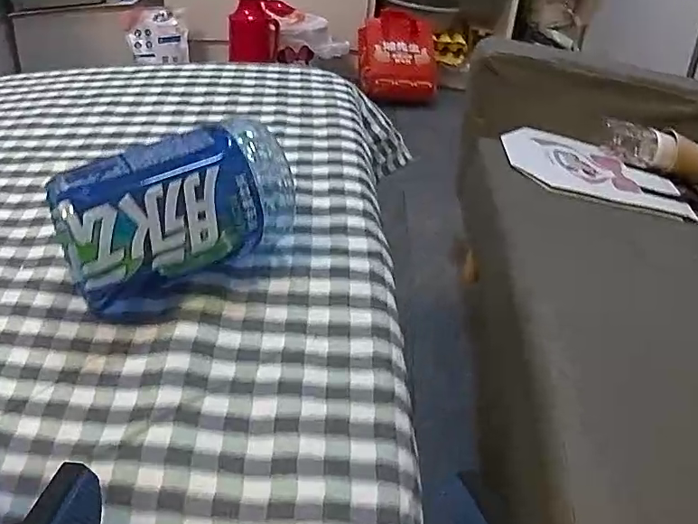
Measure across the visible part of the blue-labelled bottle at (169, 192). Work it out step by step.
True size ≈ 6.5 cm
Opposite edges: (151, 144), (199, 271)
Apparent size = sqrt((199 - 151)^2 + (271 - 144)^2) = 136 px
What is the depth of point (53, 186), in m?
0.228
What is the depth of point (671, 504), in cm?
40.5
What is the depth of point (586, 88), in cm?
79.6
